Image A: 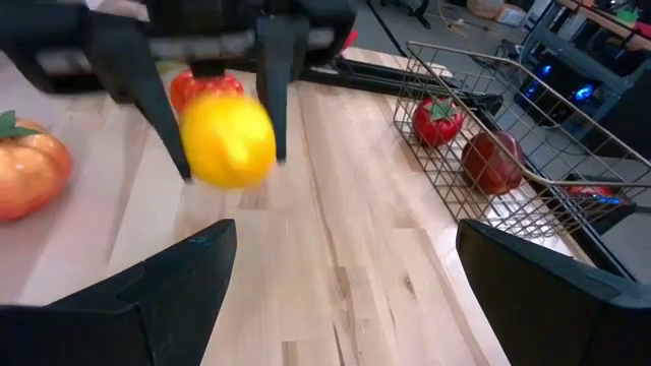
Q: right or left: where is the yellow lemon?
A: Left.
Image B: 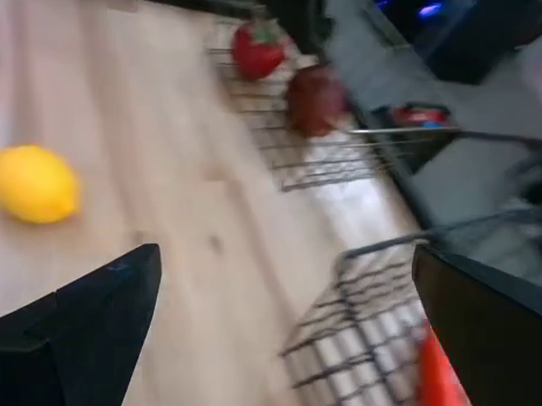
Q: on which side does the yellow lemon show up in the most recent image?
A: Left.
